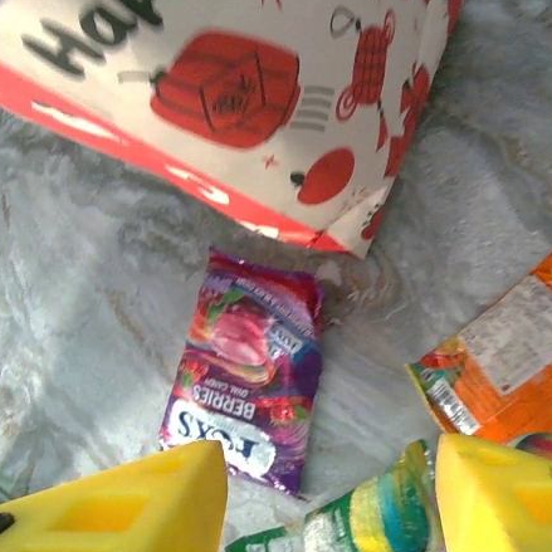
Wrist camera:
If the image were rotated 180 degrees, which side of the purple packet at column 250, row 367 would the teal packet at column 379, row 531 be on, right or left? left
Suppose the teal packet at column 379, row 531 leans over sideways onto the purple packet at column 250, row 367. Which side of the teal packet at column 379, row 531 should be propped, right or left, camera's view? left
